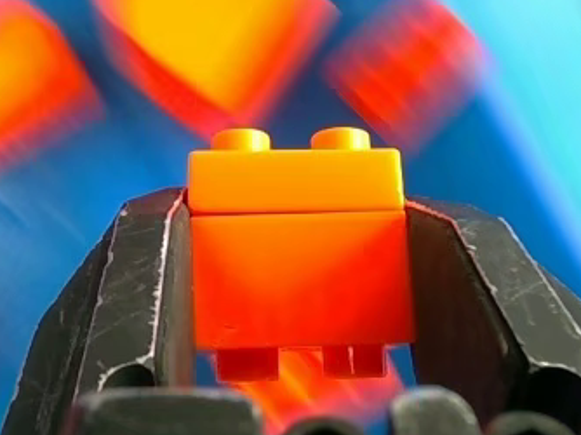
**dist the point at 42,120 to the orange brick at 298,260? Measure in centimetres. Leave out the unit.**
9.2

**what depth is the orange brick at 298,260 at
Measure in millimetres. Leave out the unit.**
96

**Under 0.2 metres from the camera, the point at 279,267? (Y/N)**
Y

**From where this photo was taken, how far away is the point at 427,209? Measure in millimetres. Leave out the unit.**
95

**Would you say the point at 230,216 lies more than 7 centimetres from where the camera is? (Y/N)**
Y

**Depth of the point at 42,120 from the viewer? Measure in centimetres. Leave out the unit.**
16.0

